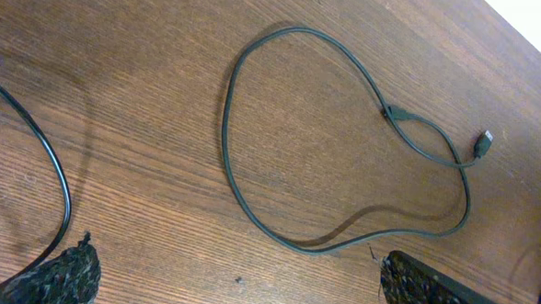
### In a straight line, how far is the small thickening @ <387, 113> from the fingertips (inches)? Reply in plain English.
From the fingertips, the distance to the small thickening @ <387, 113> comes to 10 in.

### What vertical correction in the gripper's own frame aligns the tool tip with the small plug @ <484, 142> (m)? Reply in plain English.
The up/down offset of the small plug @ <484, 142> from the tool axis, in the gripper frame, is 0.07 m down.

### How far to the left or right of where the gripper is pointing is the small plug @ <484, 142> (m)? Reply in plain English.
The off-center distance of the small plug @ <484, 142> from the gripper centerline is 0.29 m right.

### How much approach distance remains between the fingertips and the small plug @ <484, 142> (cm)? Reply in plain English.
The fingertips would come level with the small plug @ <484, 142> after a forward move of 27 cm.

